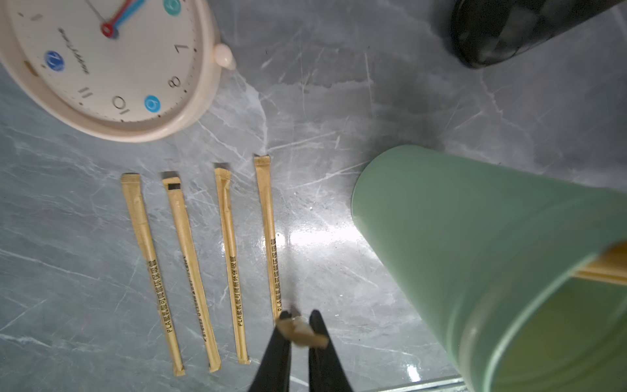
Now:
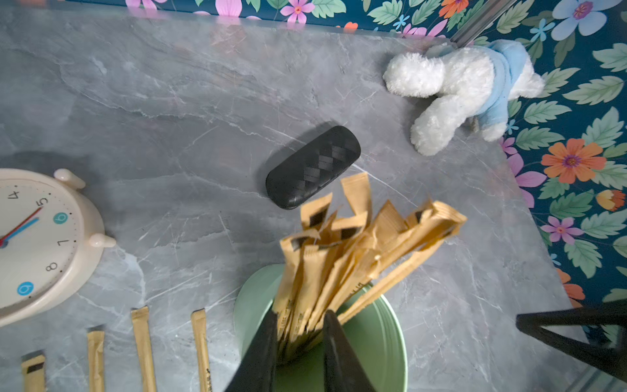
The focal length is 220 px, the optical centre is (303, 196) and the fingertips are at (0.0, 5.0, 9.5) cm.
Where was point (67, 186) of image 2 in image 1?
out of view
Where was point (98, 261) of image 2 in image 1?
[217, 87]
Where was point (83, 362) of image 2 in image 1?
[213, 193]
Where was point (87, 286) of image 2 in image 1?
[208, 116]
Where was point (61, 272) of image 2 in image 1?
[186, 93]
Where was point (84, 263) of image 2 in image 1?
[209, 86]
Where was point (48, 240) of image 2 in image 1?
[164, 40]
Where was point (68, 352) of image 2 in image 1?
[198, 180]
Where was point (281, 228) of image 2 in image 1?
[440, 95]
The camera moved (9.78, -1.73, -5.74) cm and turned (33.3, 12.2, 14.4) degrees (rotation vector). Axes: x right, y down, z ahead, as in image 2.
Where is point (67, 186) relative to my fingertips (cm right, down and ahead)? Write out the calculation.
Match in image 1: out of view, so can't triangulate
Depth ≈ 20.7 cm
Right of the camera = (x − centre x) × depth / focal length = (67 − 303) × 20.7 / 220 = -22.2 cm
Down from the camera = (y − centre y) × depth / focal length = (186 − 196) × 20.7 / 220 = -0.9 cm
From the fingertips = (right, down, depth) − fingertips = (-22.2, -0.9, 20.7) − (0.0, 5.0, 9.5) = (-22.2, -5.9, 11.2) cm
Is that point where the fingertips would close? no
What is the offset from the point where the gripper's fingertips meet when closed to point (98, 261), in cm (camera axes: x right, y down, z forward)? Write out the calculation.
Match in image 1: (217, 87)
Lens distortion: small
With the camera's turn undone = (217, 87) rotated by (-33.3, -12.2, -14.4) degrees = (157, 249)
Parallax in x = 157 − 98 = 59 px
Pixels from centre = 157 − 303 = -146 px
Depth = (focal length × move right − pixels from centre × move ahead) / parallax = (220 × 9.78 − (-146) × (-5.74)) / 59 = (2151.6 − 838.04) / 59 = 1313.56 / 59 = 22.3 cm
Right of the camera ≈ -20.9 cm
Down from the camera ≈ 6.2 cm
From the fingertips = (right, down, depth) − fingertips = (-20.9, 6.2, 22.3) − (0.0, 5.0, 9.5) = (-20.9, 1.2, 12.8) cm
Is that point where the fingertips would close? no
